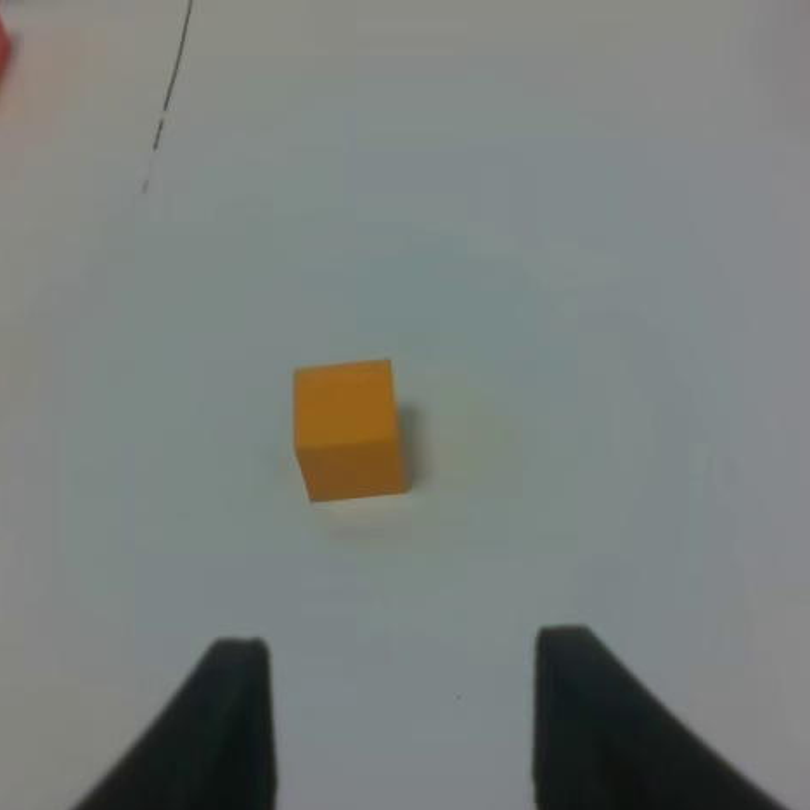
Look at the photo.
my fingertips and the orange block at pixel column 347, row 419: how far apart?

27.6 centimeters

